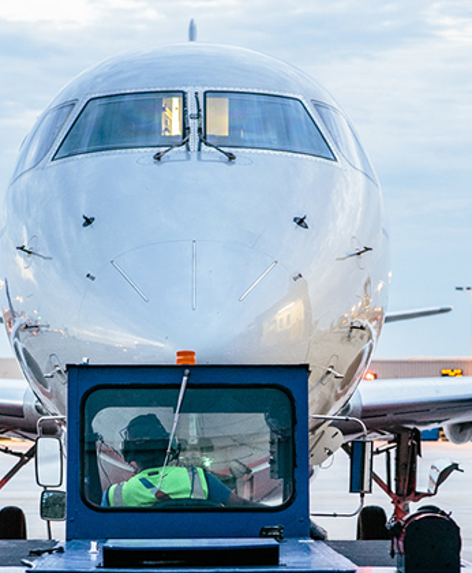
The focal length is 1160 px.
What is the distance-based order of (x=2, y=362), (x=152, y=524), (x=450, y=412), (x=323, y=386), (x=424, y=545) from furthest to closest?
(x=2, y=362)
(x=450, y=412)
(x=323, y=386)
(x=152, y=524)
(x=424, y=545)

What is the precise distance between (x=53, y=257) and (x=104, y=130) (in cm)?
116

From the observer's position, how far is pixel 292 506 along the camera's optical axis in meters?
5.19

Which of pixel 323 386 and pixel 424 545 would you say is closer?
pixel 424 545

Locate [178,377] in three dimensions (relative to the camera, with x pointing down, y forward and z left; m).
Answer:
(0.41, 5.25, 0.26)

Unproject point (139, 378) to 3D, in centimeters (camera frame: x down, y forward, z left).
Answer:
(42, 521, 43)

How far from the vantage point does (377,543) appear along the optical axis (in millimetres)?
6919

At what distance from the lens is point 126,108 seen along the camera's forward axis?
8280 millimetres

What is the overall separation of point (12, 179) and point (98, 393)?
432 centimetres

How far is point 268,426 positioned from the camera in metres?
5.27

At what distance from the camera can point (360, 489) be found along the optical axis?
5649mm

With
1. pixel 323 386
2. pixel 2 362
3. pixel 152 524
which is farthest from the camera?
pixel 2 362

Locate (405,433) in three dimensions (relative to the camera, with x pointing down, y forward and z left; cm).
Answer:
(161, 1275, -186)

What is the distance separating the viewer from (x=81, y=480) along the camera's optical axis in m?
5.18

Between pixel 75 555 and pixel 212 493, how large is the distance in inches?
33.5

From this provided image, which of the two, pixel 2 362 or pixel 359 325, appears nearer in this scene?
pixel 359 325

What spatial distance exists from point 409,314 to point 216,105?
7.88m

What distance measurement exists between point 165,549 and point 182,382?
102 centimetres

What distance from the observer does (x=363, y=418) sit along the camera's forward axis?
37.6ft

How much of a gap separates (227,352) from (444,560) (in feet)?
7.62

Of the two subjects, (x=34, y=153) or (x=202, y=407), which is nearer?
(x=202, y=407)

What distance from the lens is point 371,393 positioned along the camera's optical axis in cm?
1154

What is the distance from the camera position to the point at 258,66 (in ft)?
29.5
